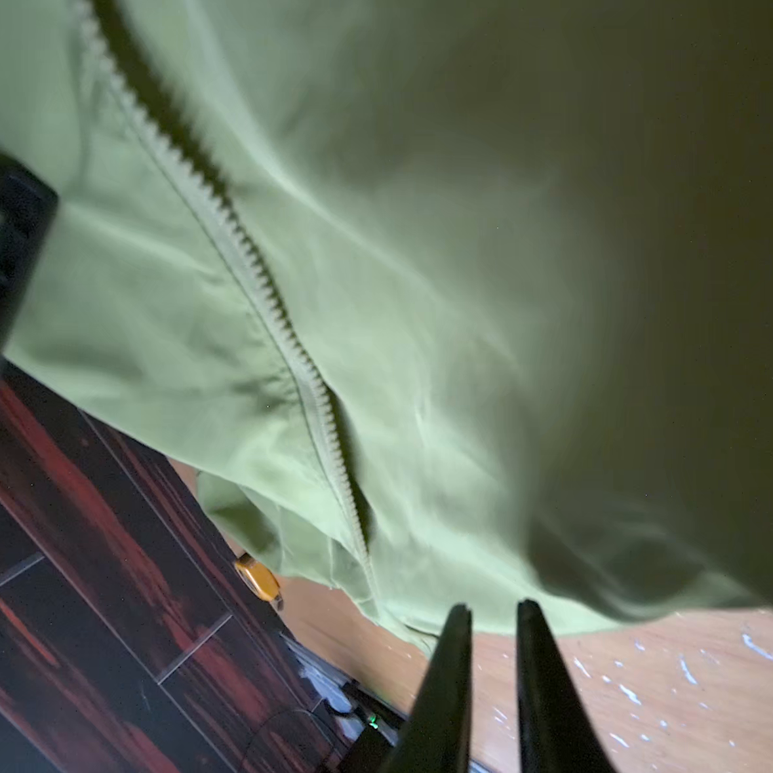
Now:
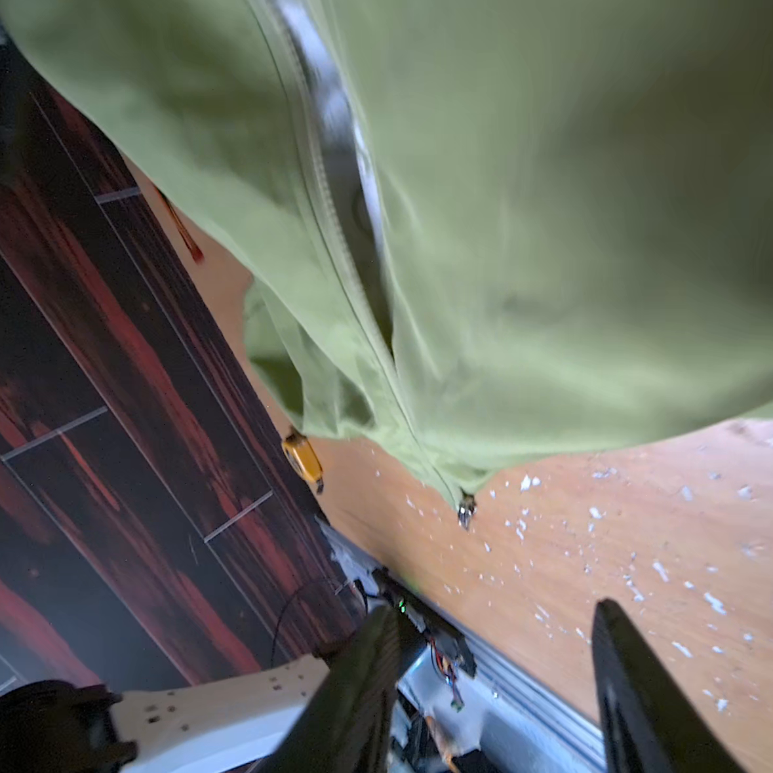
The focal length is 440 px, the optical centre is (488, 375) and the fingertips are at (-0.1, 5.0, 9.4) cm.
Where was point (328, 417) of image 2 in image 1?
[291, 558]
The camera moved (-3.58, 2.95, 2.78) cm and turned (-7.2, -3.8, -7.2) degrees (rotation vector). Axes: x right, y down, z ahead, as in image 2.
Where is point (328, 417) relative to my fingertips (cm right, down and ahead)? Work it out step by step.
Same point in image 1: (291, 558)
Lens distortion: small, but non-square pixels can throw off triangulation
Estimated depth ≈ 31.4 cm
Right of the camera ≈ -11.5 cm
Down from the camera ≈ 2.8 cm
From the fingertips = (right, down, depth) − fingertips = (-11.5, 2.8, 31.4) − (-0.1, 5.0, 9.4) = (-11.4, -2.2, 22.0) cm
If I closed now, would that point be between the fingertips? no
